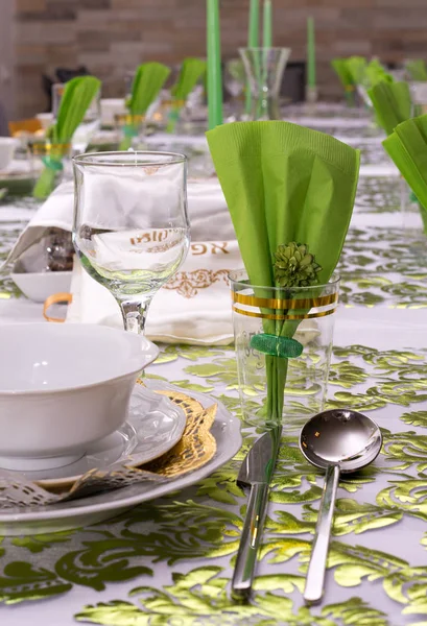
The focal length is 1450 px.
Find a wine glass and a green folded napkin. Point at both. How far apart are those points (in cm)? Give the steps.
Wine glass: at (132, 224), depth ≈ 93.9 cm
Green folded napkin: at (284, 210), depth ≈ 91.4 cm
Gap in the image plane ≈ 9.8 cm
Depth gap = 93.9 - 91.4 = 2.5 cm
Total distance = √(gap in the image plane² + depth gap²) = √(9.8² + 2.5²) = 10.1 cm
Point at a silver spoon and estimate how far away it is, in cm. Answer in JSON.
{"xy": [335, 457], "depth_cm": 85.8}
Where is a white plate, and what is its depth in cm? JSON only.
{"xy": [126, 441], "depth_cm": 84.6}
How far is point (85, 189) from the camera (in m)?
0.948
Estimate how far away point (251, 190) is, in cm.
92.1
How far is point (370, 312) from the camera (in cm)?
124.6
